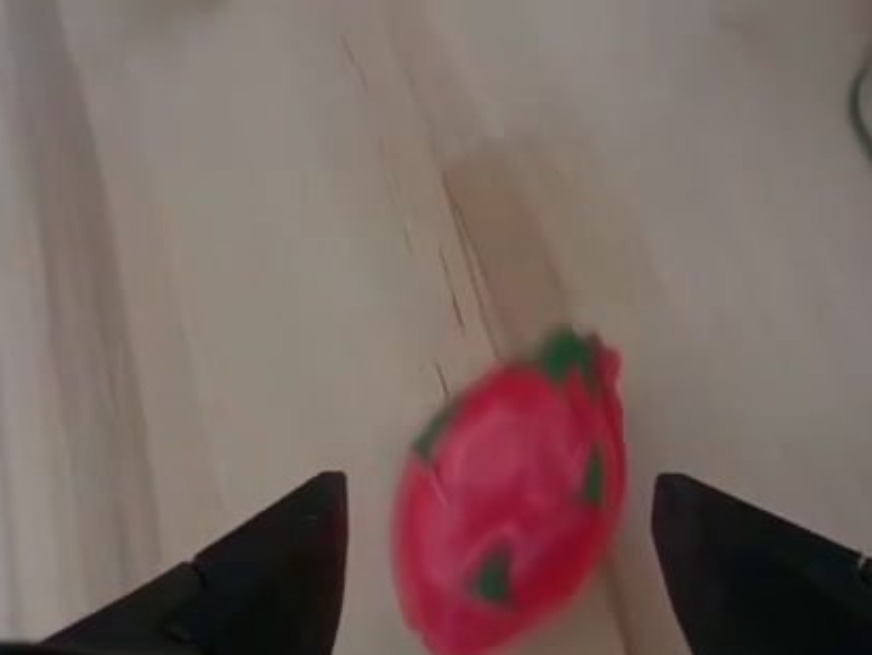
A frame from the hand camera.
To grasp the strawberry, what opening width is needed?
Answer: About 6.0 centimetres
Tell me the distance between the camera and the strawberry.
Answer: About 13.4 centimetres
